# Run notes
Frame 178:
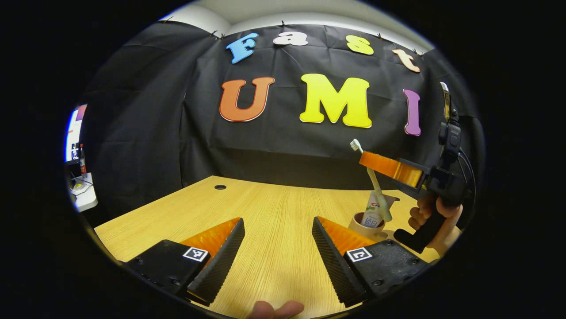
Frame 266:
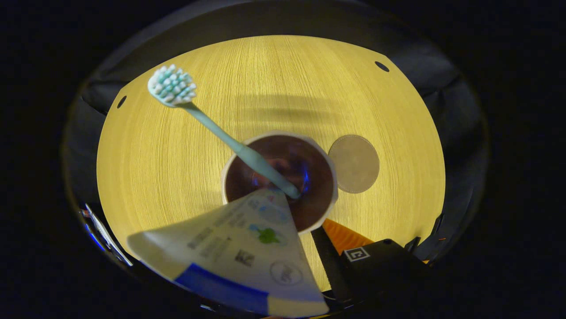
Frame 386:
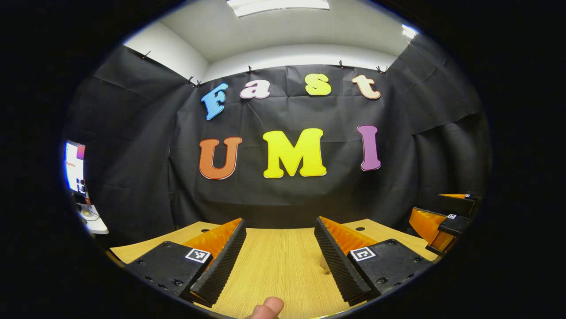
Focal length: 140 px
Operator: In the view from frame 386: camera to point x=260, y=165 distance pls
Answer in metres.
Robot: 0.535 m
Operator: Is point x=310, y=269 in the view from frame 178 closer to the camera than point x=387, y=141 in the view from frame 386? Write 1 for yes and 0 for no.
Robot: 1
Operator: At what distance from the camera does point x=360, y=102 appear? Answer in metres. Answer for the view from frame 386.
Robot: 0.500 m
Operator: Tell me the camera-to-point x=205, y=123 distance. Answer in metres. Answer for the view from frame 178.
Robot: 0.631 m
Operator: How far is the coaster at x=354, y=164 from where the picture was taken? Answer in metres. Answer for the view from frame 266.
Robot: 0.245 m
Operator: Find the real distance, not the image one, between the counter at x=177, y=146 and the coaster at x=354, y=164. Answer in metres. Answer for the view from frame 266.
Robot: 0.344 m
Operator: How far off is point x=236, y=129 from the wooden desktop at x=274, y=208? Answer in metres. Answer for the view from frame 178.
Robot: 0.453 m
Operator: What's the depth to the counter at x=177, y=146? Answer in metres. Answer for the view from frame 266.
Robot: 0.219 m
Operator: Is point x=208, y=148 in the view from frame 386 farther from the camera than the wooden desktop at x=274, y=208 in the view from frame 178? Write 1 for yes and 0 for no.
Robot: 1
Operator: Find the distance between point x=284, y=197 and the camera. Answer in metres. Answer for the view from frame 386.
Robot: 0.502 m
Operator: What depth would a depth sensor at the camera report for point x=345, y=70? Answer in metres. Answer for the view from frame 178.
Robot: 0.515 m
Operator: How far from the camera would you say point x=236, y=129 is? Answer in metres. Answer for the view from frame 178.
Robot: 0.643 m
